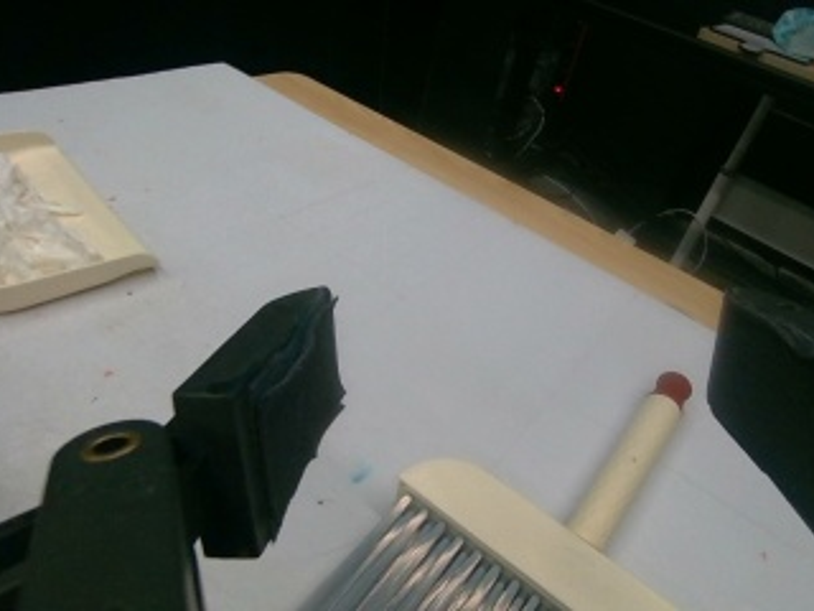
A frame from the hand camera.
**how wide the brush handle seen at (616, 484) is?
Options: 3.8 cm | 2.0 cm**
2.0 cm

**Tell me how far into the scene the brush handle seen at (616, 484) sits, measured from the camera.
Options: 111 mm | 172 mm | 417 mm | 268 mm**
268 mm

